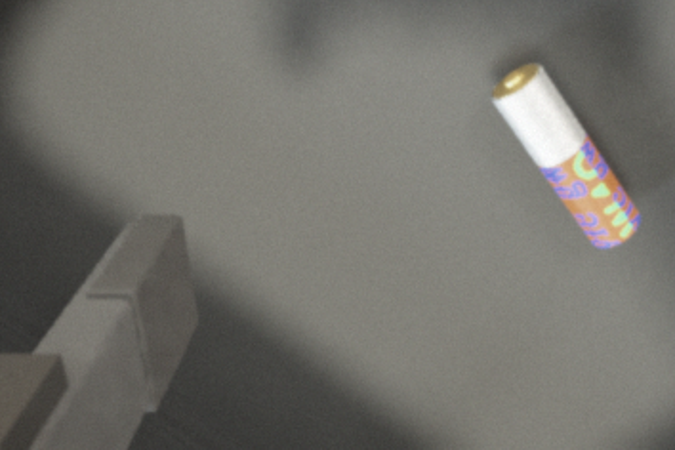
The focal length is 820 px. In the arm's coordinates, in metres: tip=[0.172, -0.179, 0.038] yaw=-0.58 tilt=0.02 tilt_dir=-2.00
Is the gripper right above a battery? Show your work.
Battery: at (565, 155)
Spot straight below the gripper: (467, 123)
Offset right in the picture ≈ 0.023 m
Offset up in the picture ≈ -0.003 m
Picture right, in the arm's axes = (cos(yaw), sin(yaw)) = (cos(-0.58), sin(-0.58)) = (0.836, -0.548)
Picture up, in the arm's axes = (-sin(yaw), cos(yaw)) = (0.548, 0.836)
Move = offset right × picture right + offset up × picture up = 0.023 × (0.836, -0.548) + (-0.003) × (0.548, 0.836) = (0.018, -0.015) m
Target = tip + move = (0.172, -0.179) + (0.018, -0.015) = (0.190, -0.194) m
Distance to move = √(0.018² + (-0.015)²) = 0.023 m
Lined up (within 0.02 m)? 0.023 ≥ 0.02, so no
